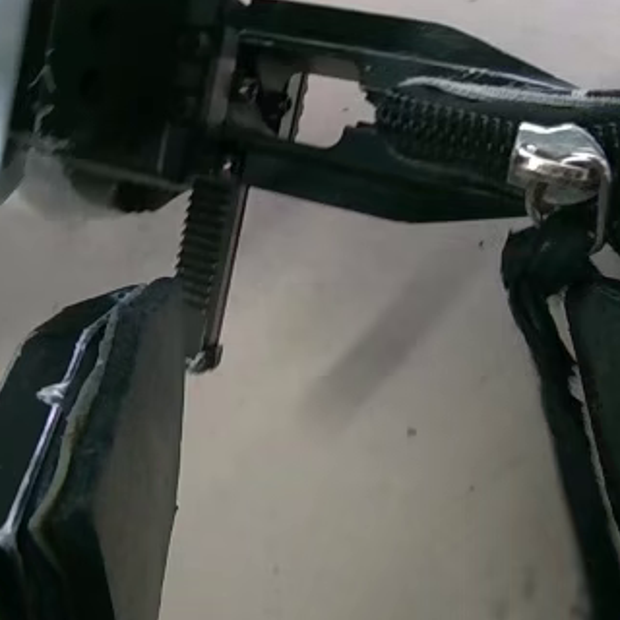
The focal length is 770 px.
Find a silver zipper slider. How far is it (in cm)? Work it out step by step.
Pixel: (560, 167)
Edge pixels: (507, 178), (609, 192)
Size in pixels = √((609 − 507)² + (192 − 178)²) = 103 px
Real size ≈ 1.2 cm
Depth = focal length × real size / size in pixels = 770 × 1.2 / 103 = 9.0 cm
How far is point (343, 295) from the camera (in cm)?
19.9
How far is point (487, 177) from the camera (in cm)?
9.9
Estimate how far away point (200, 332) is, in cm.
15.2
